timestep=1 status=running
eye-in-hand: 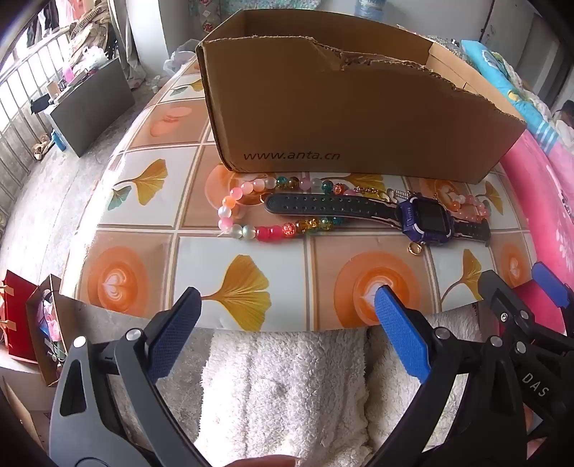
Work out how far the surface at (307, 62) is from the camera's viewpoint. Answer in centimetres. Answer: 9.6
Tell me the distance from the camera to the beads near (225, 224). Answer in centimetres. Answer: 15.3
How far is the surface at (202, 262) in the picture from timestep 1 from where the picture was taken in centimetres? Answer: 14.6
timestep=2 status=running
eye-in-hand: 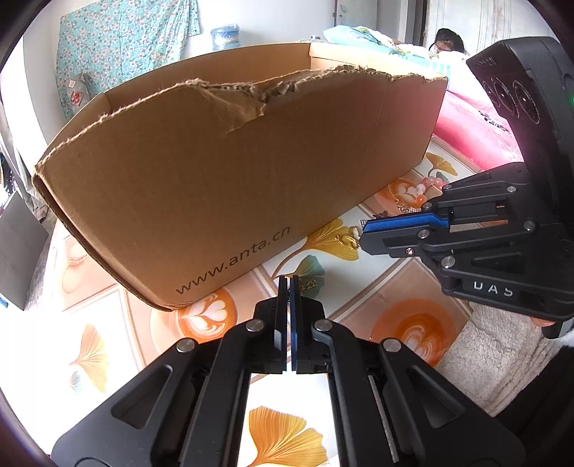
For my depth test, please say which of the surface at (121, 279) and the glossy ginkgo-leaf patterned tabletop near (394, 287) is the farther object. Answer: glossy ginkgo-leaf patterned tabletop near (394, 287)
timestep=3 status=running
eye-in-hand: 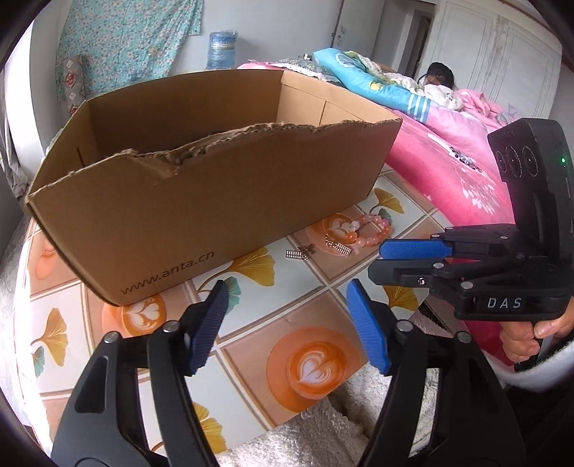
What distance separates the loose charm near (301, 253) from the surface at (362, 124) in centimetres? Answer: 12.1
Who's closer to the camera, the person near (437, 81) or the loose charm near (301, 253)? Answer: loose charm
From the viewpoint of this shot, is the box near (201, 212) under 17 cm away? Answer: Yes
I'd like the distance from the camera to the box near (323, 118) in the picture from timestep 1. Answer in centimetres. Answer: 13.4
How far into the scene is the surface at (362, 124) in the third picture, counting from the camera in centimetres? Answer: 15.2
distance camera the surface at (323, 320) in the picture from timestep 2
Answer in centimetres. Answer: 8.2
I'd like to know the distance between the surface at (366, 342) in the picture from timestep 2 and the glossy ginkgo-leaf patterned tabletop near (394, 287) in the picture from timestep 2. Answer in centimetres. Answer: 7.0
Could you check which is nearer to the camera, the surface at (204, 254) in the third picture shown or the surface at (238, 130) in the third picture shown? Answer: surface at (238, 130) in the third picture shown
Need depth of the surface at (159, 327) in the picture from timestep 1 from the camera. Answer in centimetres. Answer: 6.9
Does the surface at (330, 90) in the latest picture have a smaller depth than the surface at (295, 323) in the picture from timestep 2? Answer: No
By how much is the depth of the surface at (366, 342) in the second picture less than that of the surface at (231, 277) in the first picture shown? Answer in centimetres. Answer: 6.9
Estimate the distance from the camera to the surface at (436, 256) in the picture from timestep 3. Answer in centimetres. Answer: 14.1
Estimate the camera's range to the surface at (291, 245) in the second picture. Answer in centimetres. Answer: 15.3
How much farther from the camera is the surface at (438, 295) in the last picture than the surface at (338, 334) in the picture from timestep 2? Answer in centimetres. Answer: 3.2
